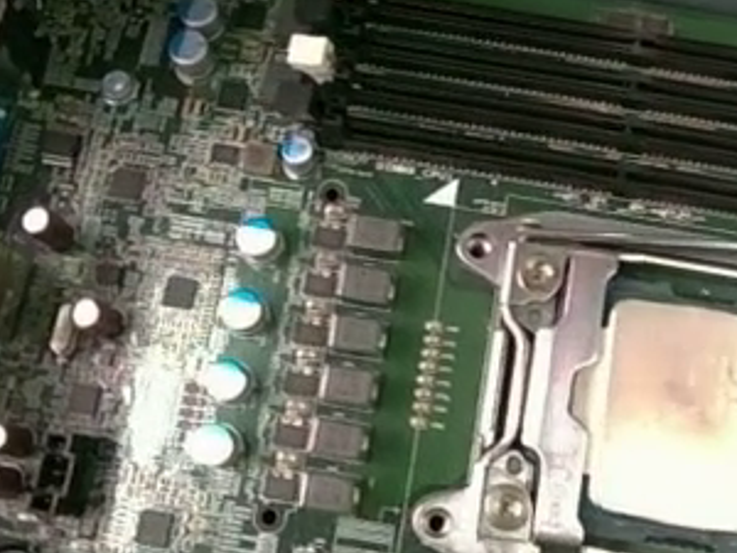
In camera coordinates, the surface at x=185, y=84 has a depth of 21.2 cm.
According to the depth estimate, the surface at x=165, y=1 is 21.6 cm from the camera.
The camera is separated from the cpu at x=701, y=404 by 18.7 cm.
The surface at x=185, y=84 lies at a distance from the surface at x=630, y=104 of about 9.7 cm.
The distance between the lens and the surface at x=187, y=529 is 19.3 cm.
